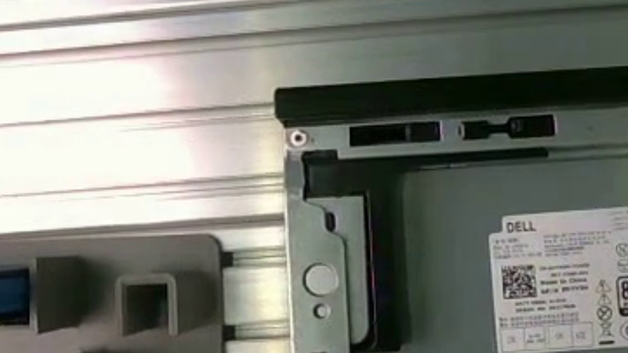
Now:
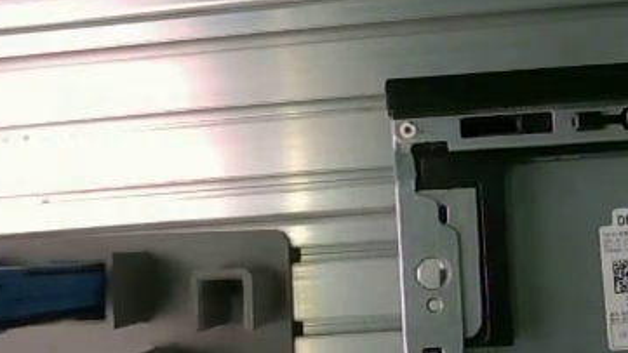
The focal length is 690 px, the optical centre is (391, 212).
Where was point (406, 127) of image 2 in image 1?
[296, 135]
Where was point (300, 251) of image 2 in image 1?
[232, 255]
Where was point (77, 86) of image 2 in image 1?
[7, 89]
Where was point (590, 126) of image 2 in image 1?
[476, 135]
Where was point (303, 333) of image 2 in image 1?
[235, 336]
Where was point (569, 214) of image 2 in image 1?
[459, 221]
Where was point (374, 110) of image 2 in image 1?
hidden
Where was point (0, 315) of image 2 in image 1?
out of view
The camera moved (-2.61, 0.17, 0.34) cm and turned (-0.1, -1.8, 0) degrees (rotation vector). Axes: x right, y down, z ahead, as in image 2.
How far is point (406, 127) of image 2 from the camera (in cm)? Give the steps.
In image 1: (296, 135)
Lens distortion: small
With the camera's turn undone = (296, 135) rotated by (0.1, 1.8, 0) degrees = (318, 134)
Shift in x = 318 - 406 = -88 px
Pixels from centre = 318 - 391 = -73 px
Depth = (focal length * move right - pixels from centre * move ahead) / shift = (690 * (-2.61) - (-73) * 0.34) / (-88) = (-1800.9 - (-24.82)) / (-88) = -1776.08 / (-88) = 20.2 cm
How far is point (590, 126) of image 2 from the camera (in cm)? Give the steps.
In image 1: (476, 135)
Lens distortion: small
With the camera's turn undone = (476, 135) rotated by (0.1, 1.8, 0) degrees = (498, 133)
Shift in x = 498 - 590 = -92 px
Pixels from centre = 498 - 391 = 107 px
Depth = (focal length * move right - pixels from centre * move ahead) / shift = (690 * (-2.61) - 107 * 0.34) / (-92) = (-1800.9 - 36.38) / (-92) = -1837.28 / (-92) = 20.0 cm
